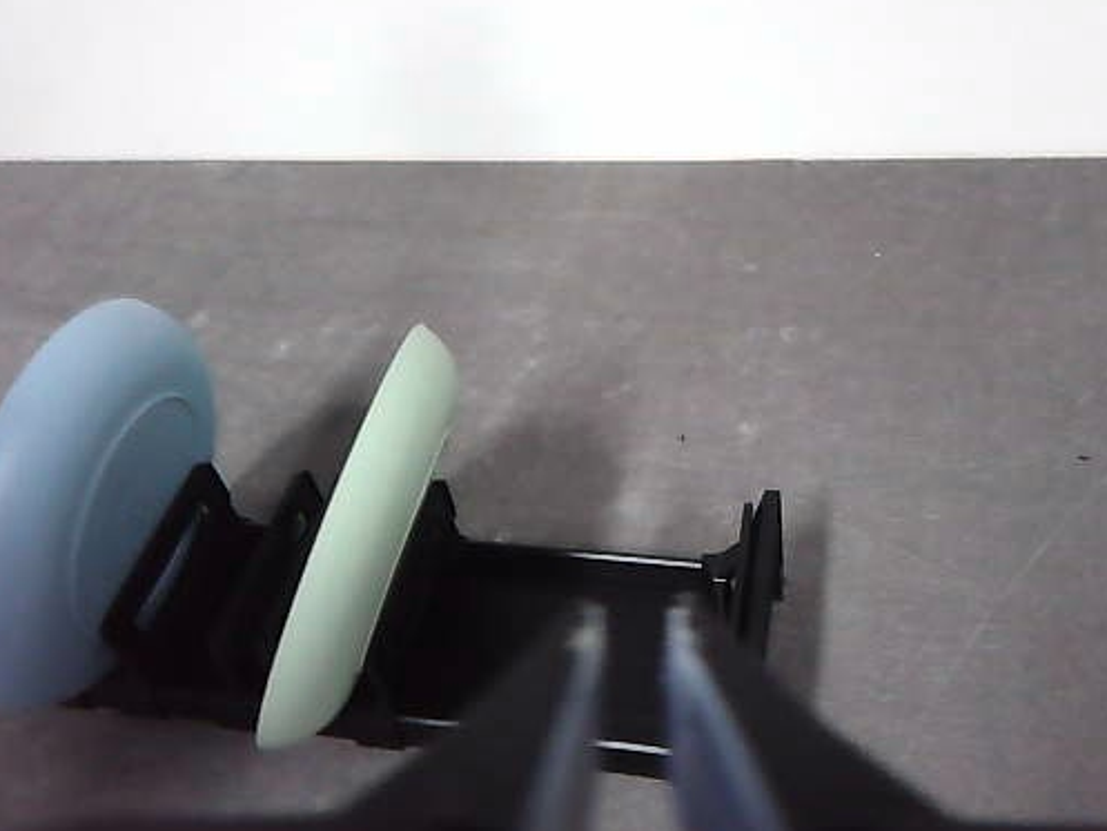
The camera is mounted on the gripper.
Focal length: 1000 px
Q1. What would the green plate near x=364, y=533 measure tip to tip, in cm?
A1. 17.4

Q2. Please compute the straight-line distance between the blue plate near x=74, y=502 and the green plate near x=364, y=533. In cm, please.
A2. 14.1

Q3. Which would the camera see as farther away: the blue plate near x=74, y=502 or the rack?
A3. rack

